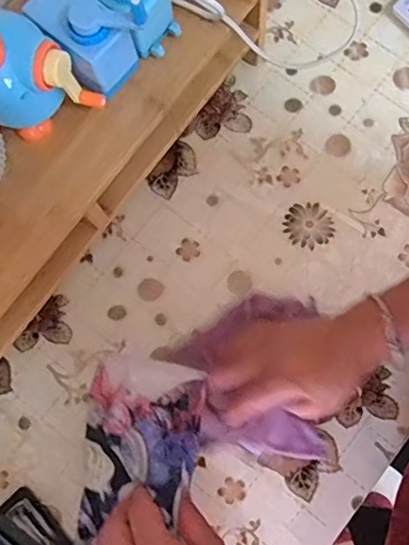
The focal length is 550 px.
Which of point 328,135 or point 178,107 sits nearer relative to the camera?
point 178,107

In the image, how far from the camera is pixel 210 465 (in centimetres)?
51.5

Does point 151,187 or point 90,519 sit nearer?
point 90,519

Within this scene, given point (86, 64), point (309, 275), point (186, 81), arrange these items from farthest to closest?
point (309, 275)
point (186, 81)
point (86, 64)

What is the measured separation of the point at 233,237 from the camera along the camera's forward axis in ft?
1.84

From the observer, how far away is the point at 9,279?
0.45 metres

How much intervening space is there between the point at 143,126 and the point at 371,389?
321 mm

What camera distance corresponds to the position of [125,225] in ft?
1.87

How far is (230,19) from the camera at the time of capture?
0.47 meters

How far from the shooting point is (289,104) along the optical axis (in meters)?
0.59

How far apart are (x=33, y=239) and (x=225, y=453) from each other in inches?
10.30

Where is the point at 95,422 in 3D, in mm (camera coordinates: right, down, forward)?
(-86, 119, 436)

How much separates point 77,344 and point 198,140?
247mm

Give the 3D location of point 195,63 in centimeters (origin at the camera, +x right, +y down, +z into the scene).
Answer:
(-0.8, -18.1, 47.4)

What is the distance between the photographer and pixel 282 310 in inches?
20.10

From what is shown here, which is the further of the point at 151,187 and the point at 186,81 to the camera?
the point at 151,187

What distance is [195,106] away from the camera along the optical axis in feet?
1.73

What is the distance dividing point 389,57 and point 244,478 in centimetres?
46.6

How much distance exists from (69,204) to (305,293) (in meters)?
0.24

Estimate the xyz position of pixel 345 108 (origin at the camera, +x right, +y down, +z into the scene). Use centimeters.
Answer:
(15.1, -17.6, 58.4)

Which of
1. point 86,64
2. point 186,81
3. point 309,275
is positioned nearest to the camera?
point 86,64

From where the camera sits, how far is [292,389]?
0.46 metres

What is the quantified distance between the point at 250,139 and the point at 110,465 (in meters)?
0.35
